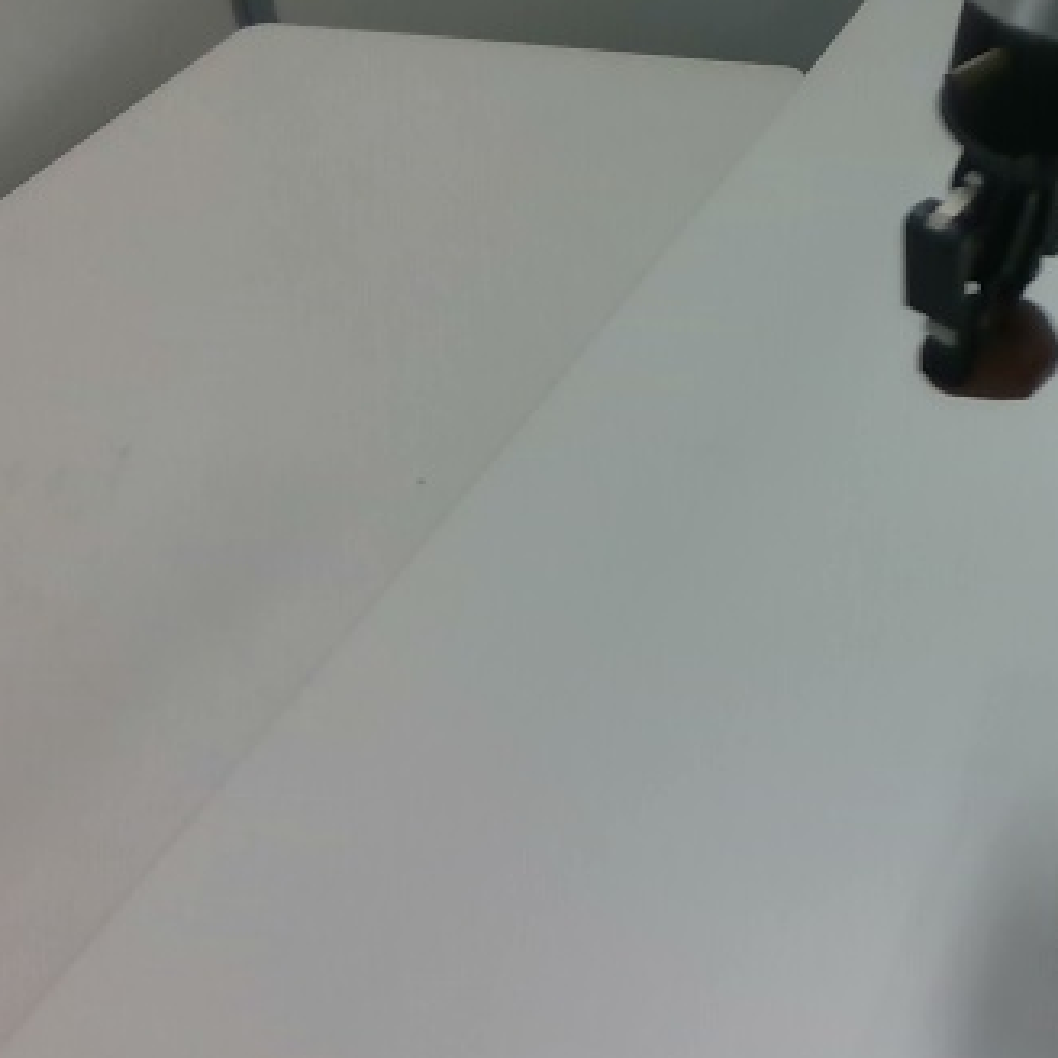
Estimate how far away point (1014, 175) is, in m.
0.83
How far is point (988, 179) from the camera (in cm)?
81.9
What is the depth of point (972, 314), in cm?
86.8
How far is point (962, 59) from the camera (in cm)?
80.8
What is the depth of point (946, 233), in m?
0.81
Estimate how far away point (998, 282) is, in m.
0.91
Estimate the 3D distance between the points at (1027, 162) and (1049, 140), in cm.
3.2
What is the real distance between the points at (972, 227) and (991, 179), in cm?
3.2
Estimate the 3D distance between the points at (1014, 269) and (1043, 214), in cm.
4.1
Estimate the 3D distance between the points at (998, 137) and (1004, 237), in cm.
5.2
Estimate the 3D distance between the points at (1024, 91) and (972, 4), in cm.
4.9
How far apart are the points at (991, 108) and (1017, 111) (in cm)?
1.1
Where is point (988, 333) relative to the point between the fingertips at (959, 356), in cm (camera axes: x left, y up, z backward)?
-1.5, 1.1, -0.9
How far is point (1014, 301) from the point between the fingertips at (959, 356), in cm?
3.6
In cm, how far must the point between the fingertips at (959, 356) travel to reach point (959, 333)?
3.9
